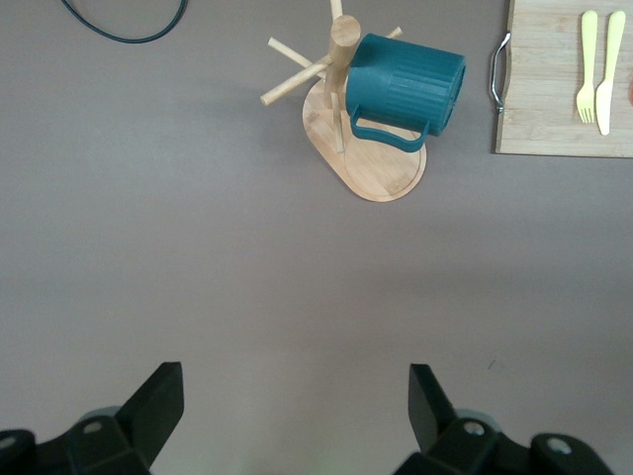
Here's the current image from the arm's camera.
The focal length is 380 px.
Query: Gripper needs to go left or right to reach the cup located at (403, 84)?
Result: The answer is right.
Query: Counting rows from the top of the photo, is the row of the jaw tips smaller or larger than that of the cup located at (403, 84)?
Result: The row number is larger for the jaw tips.
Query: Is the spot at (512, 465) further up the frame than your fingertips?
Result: No.
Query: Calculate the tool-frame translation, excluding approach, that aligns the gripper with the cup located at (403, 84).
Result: Shift 8.6 cm right and 18.9 cm up.
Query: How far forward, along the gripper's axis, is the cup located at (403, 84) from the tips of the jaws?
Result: It's 20.2 cm.
